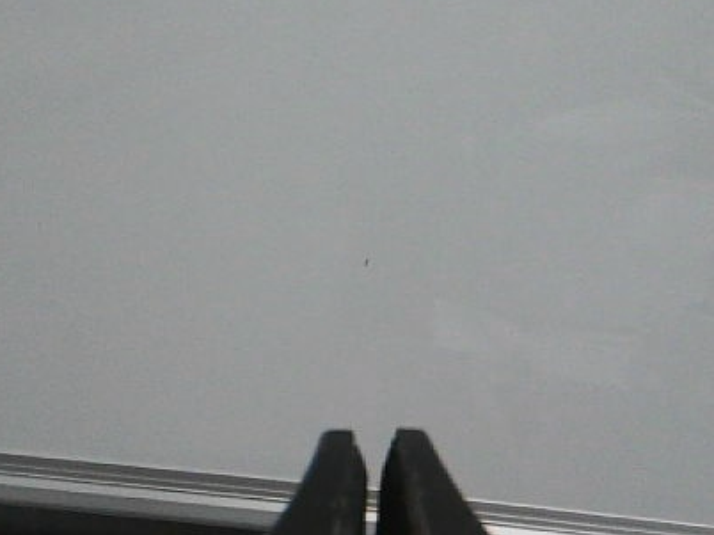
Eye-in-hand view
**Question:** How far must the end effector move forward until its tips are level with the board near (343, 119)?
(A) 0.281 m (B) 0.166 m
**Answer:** (B) 0.166 m

